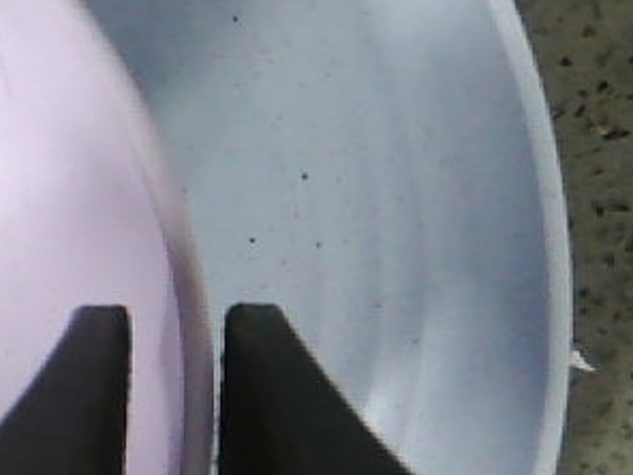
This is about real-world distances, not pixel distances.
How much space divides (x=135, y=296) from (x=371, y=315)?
0.145 feet

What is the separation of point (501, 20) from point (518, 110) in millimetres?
12

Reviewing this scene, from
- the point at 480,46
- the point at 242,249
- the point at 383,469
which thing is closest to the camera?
the point at 383,469

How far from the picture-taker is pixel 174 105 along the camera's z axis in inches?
6.31

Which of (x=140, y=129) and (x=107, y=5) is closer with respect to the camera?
(x=140, y=129)

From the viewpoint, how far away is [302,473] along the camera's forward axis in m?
0.085

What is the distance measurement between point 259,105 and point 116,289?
0.037 metres

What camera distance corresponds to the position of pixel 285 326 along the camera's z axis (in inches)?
4.44

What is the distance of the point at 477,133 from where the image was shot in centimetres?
14.6

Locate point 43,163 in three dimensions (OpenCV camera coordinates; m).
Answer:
(-0.037, -0.010, 0.144)

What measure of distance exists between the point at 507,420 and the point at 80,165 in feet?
0.222

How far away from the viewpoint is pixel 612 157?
0.173m

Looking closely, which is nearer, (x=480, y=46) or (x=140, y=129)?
(x=140, y=129)

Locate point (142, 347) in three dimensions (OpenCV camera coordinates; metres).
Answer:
(-0.021, 0.013, 0.129)

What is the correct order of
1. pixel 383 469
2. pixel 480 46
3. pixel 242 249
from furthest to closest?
1. pixel 242 249
2. pixel 480 46
3. pixel 383 469

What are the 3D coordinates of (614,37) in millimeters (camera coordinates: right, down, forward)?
(46, -31, 169)

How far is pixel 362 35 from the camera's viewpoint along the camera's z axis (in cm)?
14.8

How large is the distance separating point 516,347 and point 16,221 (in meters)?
0.073

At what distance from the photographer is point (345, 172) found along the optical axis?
0.519 feet

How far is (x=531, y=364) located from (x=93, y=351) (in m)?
0.069

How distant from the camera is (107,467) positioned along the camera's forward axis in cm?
9.3

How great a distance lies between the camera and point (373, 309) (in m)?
0.164

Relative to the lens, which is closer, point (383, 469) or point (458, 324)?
point (383, 469)
